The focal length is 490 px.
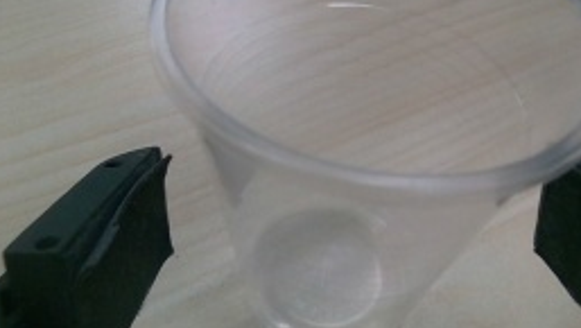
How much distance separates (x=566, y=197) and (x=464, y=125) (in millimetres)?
109

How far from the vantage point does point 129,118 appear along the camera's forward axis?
18.2cm

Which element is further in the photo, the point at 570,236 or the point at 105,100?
the point at 105,100

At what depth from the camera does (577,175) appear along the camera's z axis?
0.268ft

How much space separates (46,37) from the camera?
20.8 centimetres

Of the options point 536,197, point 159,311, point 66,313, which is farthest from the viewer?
point 536,197

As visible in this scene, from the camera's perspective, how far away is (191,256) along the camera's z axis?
0.491 feet

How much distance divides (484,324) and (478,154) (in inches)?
2.57

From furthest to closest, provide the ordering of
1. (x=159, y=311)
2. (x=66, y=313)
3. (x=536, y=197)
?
1. (x=536, y=197)
2. (x=159, y=311)
3. (x=66, y=313)

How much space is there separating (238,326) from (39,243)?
0.265ft

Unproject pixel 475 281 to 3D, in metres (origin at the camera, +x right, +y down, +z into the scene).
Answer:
(0.057, 0.036, 0.149)

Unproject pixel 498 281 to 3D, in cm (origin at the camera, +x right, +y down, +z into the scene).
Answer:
(6.4, 3.6, 15.0)

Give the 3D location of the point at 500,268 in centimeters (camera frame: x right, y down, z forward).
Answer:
(6.6, 3.2, 15.3)

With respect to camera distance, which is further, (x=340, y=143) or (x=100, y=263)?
(x=340, y=143)

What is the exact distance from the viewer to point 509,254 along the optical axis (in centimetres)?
15.6

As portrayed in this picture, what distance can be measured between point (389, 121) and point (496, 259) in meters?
0.063

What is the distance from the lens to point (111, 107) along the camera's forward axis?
0.185 m

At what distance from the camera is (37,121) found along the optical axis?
0.179 metres

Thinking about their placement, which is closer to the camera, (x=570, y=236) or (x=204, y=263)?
(x=570, y=236)

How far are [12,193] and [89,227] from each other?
0.108 m

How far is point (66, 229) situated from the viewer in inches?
2.70

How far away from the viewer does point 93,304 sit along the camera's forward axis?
70 millimetres
